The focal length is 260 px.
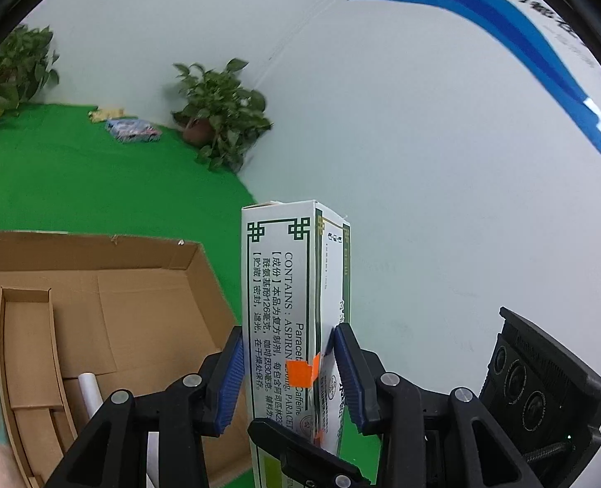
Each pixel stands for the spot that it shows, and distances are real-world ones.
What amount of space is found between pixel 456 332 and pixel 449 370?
103 mm

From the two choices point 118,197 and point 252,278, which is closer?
point 252,278

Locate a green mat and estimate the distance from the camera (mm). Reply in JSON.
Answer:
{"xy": [84, 184], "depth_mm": 426}

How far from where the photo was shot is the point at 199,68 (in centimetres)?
76.1

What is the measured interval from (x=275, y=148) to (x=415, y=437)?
945mm

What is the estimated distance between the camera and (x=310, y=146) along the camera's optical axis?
80.0cm

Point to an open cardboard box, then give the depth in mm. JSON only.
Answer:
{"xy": [97, 291], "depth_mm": 300}

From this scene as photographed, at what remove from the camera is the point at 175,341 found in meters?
0.345

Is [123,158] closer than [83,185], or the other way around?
[83,185]

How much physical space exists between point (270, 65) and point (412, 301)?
108.6cm

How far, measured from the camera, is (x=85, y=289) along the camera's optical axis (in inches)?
11.24

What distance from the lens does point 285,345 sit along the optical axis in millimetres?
99

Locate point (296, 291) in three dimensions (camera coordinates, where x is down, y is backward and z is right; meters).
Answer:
(0.019, -0.100, -0.001)

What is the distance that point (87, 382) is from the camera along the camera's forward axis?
0.185 m

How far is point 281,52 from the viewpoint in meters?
0.901

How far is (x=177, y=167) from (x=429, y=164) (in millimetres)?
754

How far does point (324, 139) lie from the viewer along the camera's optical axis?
0.769 meters

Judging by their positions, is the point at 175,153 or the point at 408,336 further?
the point at 175,153

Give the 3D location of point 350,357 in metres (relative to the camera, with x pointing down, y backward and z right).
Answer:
(0.043, -0.089, 0.019)

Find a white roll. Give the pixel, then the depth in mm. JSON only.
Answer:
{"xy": [93, 391], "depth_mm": 184}
